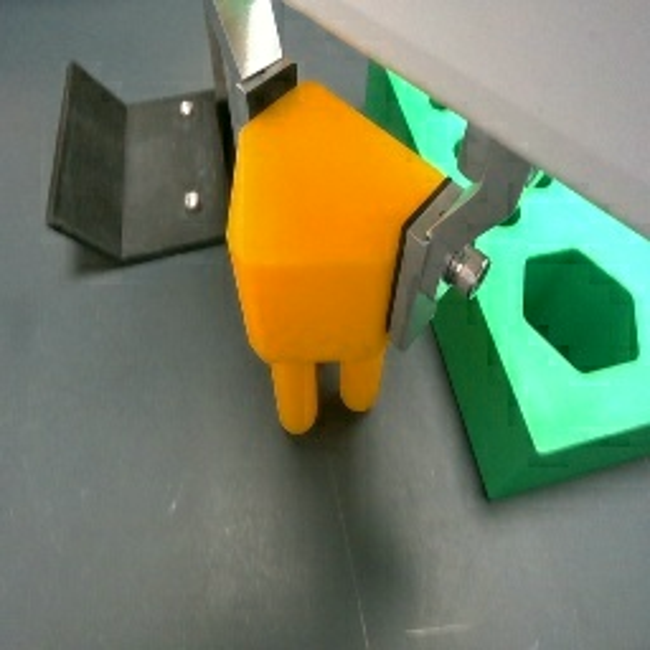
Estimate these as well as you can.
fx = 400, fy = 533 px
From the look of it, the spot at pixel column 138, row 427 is 20.1 centimeters from the camera.
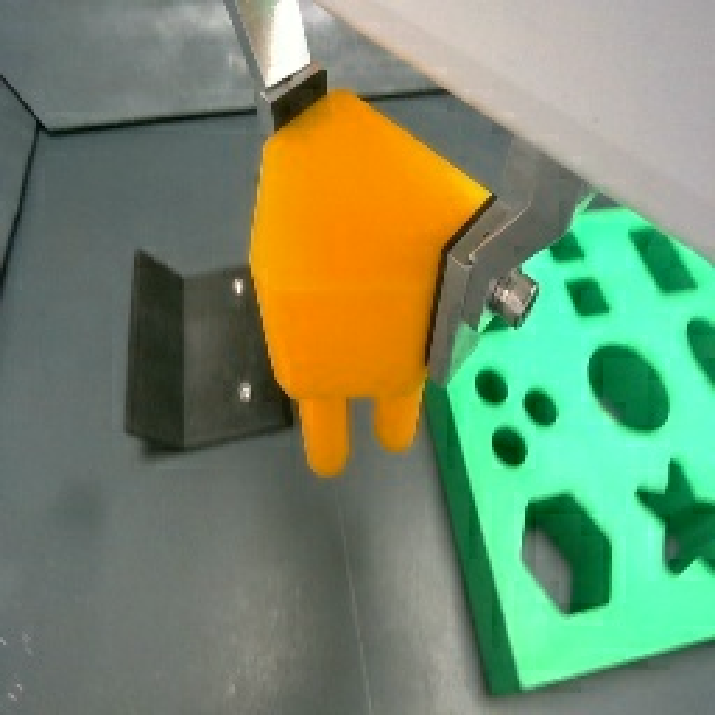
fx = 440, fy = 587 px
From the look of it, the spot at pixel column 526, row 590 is 22.8 centimeters from the camera.
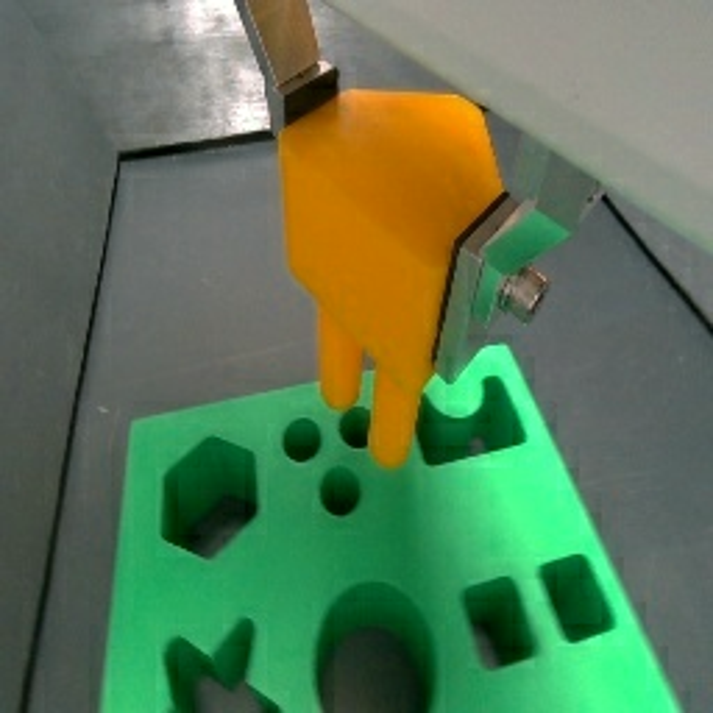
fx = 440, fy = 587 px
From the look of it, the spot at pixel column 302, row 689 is 17.8 centimeters from the camera.
